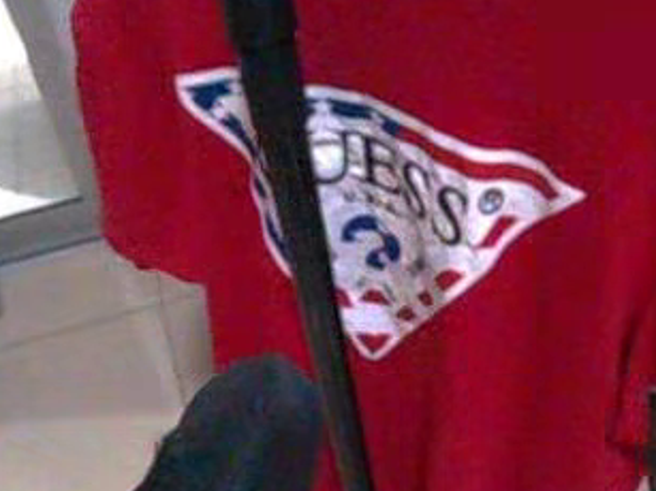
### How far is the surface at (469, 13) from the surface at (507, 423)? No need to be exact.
0.28 meters

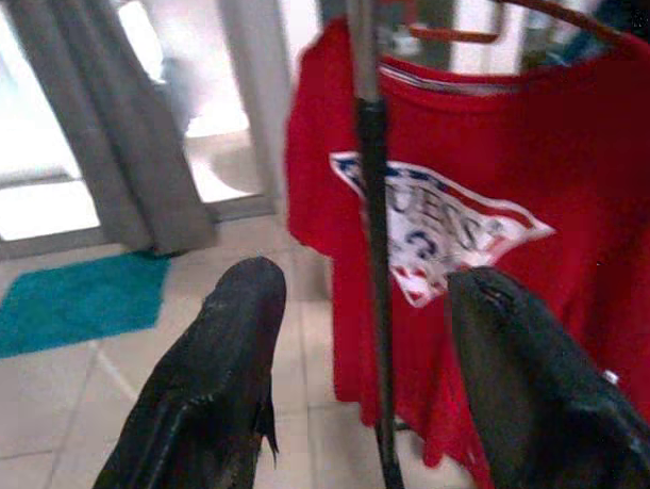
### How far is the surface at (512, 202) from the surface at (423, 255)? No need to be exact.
0.14 meters

